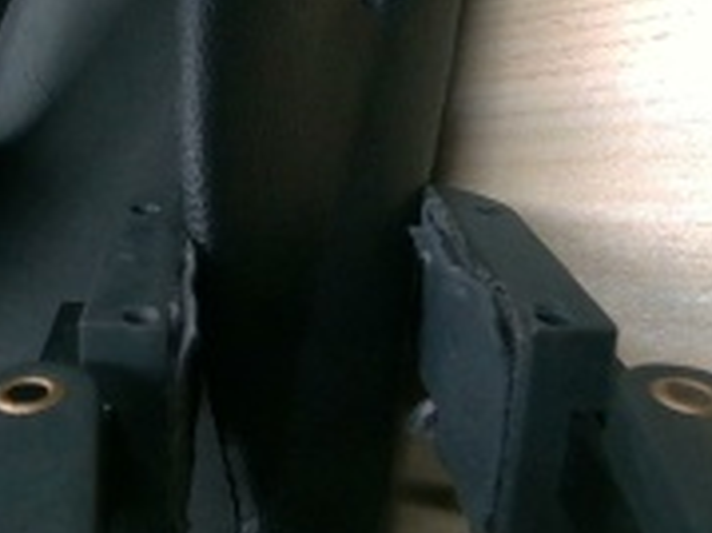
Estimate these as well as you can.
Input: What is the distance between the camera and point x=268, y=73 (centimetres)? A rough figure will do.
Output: I'd say 8 centimetres.
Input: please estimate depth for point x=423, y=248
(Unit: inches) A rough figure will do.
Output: It's about 4 inches away.
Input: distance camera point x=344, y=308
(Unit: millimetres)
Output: Point x=344, y=308 sits about 90 millimetres away.
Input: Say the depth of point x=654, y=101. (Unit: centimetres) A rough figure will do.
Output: Close to 11 centimetres.
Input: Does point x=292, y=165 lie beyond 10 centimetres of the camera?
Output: no
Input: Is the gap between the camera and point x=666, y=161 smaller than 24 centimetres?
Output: yes
